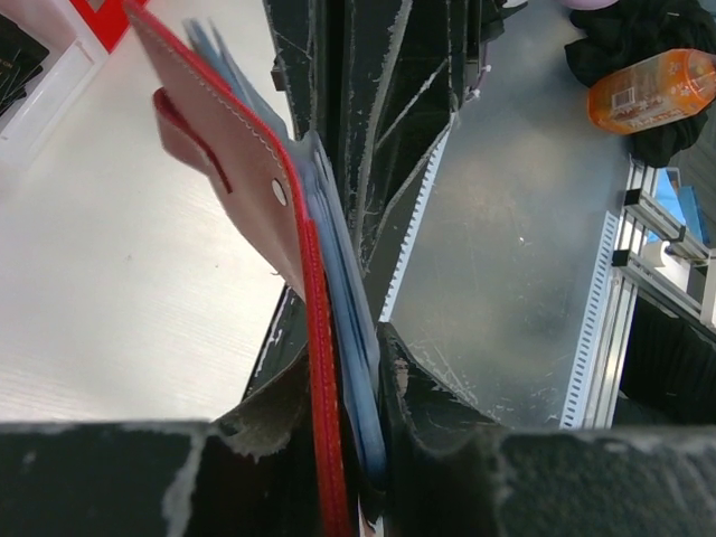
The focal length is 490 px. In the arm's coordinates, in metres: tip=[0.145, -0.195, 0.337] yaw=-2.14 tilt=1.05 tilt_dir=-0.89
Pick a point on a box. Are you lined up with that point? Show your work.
Box: at (12, 150)
Going straight down, the gripper lands at: (180, 317)
Gap right in the picture ≈ -0.125 m
Gap up in the picture ≈ 0.122 m
Picture right, in the arm's axes = (cos(yaw), sin(yaw)) = (cos(-2.14), sin(-2.14)) = (-0.539, -0.842)
Picture up, in the arm's axes = (-sin(yaw), cos(yaw)) = (0.842, -0.539)
Move = gap right × picture right + gap up × picture up = -0.125 × (-0.539, -0.842) + 0.122 × (0.842, -0.539) = (0.170, 0.039) m
Target = tip + move = (0.145, -0.195) + (0.170, 0.039) = (0.315, -0.156) m
Distance to move = √(0.170² + 0.039²) = 0.174 m
Lined up (within 0.02 m)? 0.174 ≥ 0.02, so no
